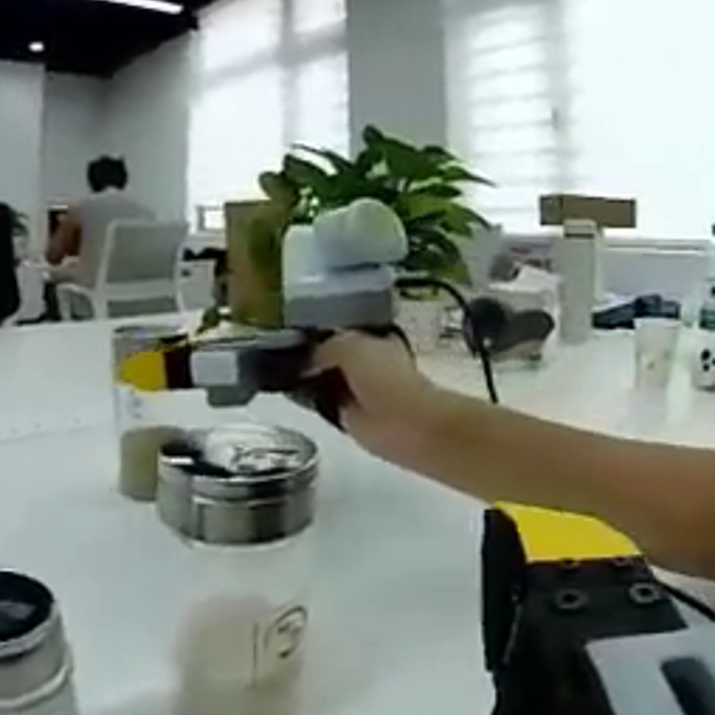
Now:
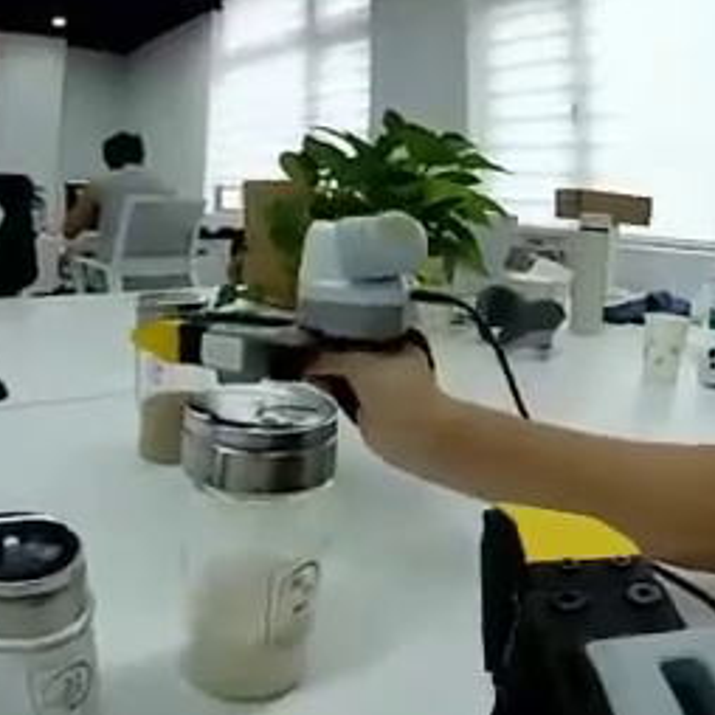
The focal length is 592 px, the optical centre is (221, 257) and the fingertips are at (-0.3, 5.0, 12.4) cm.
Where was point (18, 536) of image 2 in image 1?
out of view
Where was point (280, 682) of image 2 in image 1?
out of view
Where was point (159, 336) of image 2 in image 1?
[140, 366]
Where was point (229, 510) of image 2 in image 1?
[211, 556]
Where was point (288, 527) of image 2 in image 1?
[273, 569]
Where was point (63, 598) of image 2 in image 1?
[39, 655]
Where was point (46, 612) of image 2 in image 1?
[22, 671]
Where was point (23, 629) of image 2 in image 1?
[0, 689]
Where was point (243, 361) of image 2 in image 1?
[237, 373]
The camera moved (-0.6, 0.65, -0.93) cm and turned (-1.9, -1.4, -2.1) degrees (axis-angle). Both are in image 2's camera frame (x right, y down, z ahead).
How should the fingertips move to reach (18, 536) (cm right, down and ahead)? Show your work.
In image 1: out of view, so can't triangulate
Depth by eye ~ 15.9 cm
Right of the camera ~ -6.2 cm
Down from the camera ~ 8.5 cm
From the fingertips = (right, down, depth) - fingertips = (-6.2, 8.5, 15.9) - (-0.3, 5.0, 12.4) = (-5.9, 3.5, 3.5) cm
Between the fingers? no
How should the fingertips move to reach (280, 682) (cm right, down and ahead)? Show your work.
In image 1: out of view, so can't triangulate
Depth by eye ~ 18.7 cm
Right of the camera ~ 2.3 cm
Down from the camera ~ 16.6 cm
From the fingertips = (right, down, depth) - fingertips = (2.3, 16.6, 18.7) - (-0.3, 5.0, 12.4) = (2.6, 11.6, 6.3) cm
Between the fingers? no
